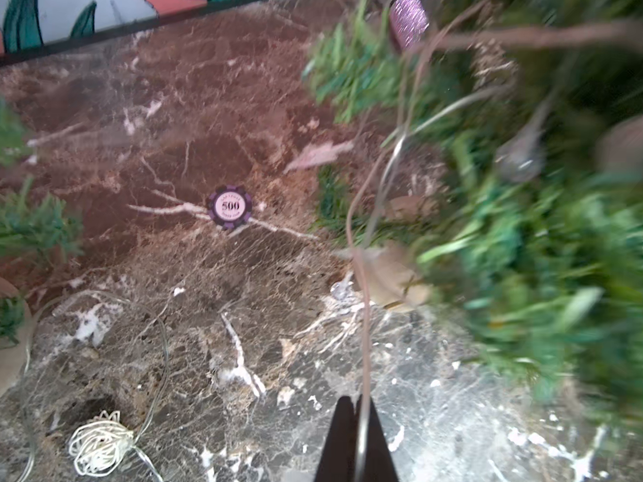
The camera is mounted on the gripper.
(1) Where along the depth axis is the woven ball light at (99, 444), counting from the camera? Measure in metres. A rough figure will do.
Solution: 0.23m
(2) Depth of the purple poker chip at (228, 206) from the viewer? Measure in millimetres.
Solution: 317mm
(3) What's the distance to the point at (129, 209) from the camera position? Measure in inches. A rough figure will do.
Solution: 12in
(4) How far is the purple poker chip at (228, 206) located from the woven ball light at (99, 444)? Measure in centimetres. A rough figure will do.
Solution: 19cm
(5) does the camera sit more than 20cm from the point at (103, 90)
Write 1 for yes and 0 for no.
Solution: 1
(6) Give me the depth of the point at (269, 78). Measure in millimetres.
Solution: 371mm
